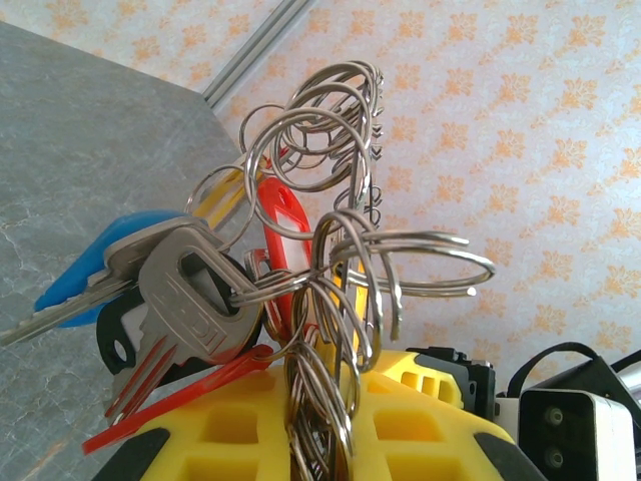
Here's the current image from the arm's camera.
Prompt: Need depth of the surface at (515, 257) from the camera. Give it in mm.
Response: I'd estimate 688 millimetres.

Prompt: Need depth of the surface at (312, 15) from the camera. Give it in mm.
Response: I'd estimate 791 millimetres.

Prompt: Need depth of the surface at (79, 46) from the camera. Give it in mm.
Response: I'd estimate 602 millimetres.

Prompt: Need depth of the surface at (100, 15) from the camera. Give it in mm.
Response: I'd estimate 591 millimetres.

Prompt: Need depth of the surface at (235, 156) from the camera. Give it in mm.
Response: I'd estimate 792 millimetres.

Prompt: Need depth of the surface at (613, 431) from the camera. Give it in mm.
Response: I'd estimate 172 millimetres.

